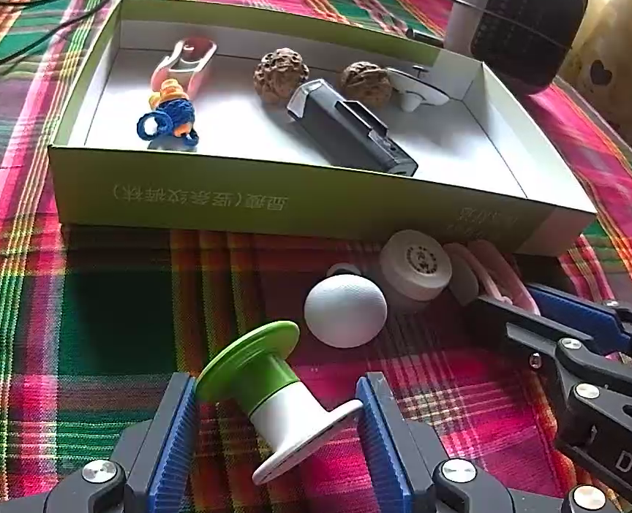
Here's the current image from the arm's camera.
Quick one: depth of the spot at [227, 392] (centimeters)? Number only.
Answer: 11.2
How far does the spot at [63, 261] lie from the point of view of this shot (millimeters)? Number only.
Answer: 137
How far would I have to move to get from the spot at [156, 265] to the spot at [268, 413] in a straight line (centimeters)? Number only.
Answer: 7.0
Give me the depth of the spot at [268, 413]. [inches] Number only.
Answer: 4.1
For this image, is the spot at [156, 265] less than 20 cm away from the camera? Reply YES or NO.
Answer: YES
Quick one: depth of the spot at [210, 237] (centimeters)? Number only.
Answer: 16.0
